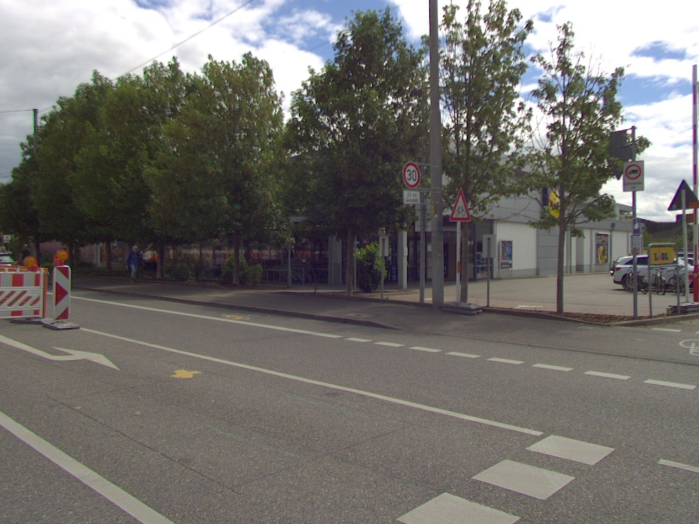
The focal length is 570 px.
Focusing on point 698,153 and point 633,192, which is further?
point 698,153

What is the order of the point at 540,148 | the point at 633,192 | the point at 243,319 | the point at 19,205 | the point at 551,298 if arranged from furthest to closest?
the point at 19,205
the point at 551,298
the point at 243,319
the point at 540,148
the point at 633,192

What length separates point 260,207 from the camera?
21.9 meters

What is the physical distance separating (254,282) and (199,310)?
26.6 ft

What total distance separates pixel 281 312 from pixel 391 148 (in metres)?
5.65

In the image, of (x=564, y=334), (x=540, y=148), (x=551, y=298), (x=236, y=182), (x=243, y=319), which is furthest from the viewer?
(x=551, y=298)

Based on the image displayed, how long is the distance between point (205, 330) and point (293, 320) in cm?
238

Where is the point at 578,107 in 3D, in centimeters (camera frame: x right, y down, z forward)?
(537, -353, 1318)

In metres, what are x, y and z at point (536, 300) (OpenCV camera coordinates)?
(7.32, 1.47, 22.39)

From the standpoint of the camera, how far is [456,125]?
46.5 ft

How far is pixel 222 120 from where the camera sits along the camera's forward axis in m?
21.7

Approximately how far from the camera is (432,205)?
13.2 meters

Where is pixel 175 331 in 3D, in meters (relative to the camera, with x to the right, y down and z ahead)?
(-3.54, 1.38, 11.72)

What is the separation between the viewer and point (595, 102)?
40.7 ft

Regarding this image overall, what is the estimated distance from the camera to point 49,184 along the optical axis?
1248 inches

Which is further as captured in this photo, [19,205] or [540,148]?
[19,205]

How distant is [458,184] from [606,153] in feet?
11.4

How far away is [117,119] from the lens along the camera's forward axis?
25125 mm

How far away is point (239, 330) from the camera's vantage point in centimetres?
1201

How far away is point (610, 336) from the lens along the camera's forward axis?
1024 cm

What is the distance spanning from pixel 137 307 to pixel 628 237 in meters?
49.2

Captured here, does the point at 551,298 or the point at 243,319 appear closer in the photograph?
the point at 243,319

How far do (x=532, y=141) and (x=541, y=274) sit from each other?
23.3 metres
